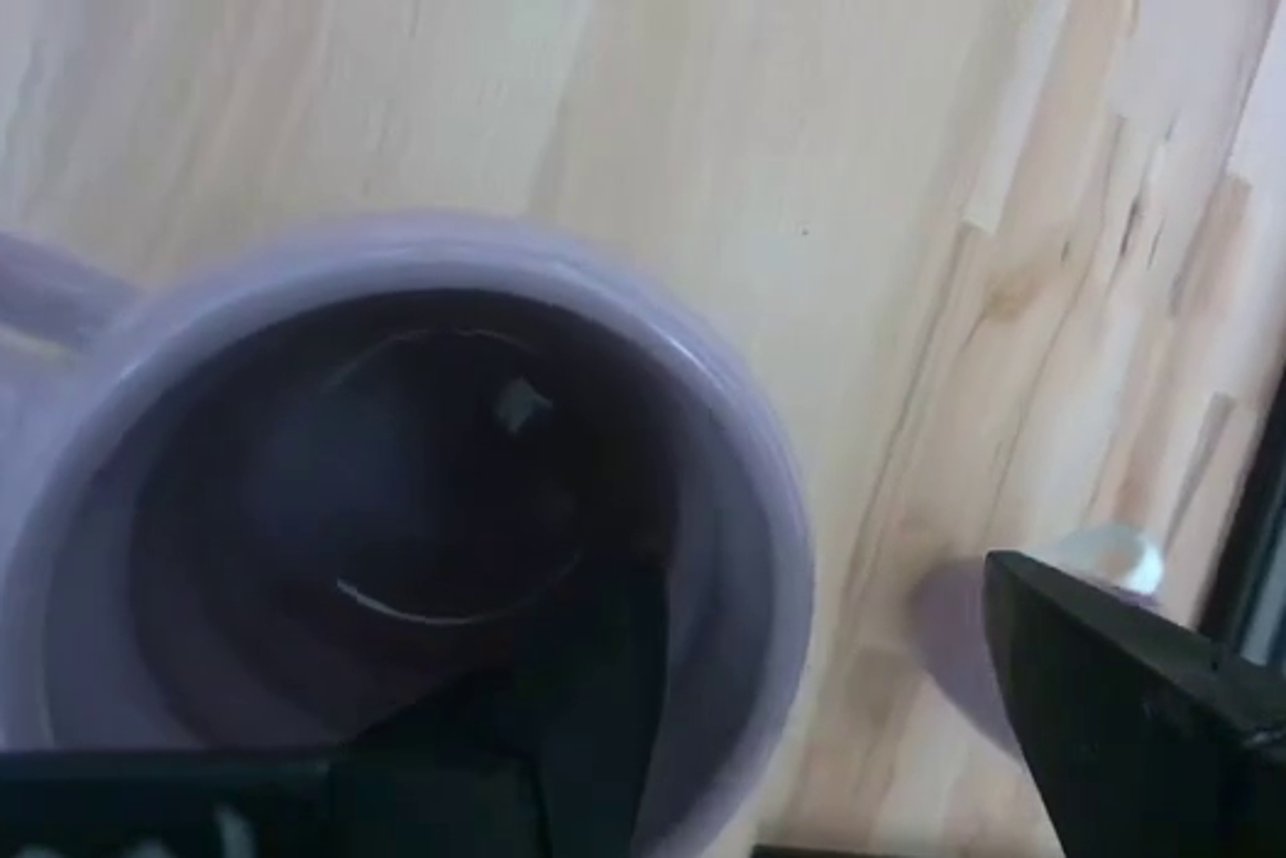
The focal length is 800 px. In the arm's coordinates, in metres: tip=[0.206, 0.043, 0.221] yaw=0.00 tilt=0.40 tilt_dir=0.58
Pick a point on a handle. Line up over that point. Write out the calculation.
Handle: at (40, 284)
Where the gripper would land: (582, 407)
Offset right in the image: about -0.121 m
Offset up in the image: about 0.043 m
Image right, in the arm's axes = (cos(yaw), sin(yaw)) = (cos(0.00), sin(0.00)) = (1.000, 0.000)
Image up, in the arm's axes = (-sin(yaw), cos(yaw)) = (0.000, 1.000)
Move = offset right * image right + offset up * image up = -0.121 * (1.000, 0.000) + 0.043 * (0.000, 1.000) = (-0.121, 0.043) m
Goal = tip + move = (0.206, 0.043) + (-0.121, 0.043) = (0.085, 0.086) m
Distance to move = sqrt((-0.121)^2 + 0.043^2) = 0.128 m
Lined up to begin with (within 0.02 m)? 0.128 >= 0.02, so no
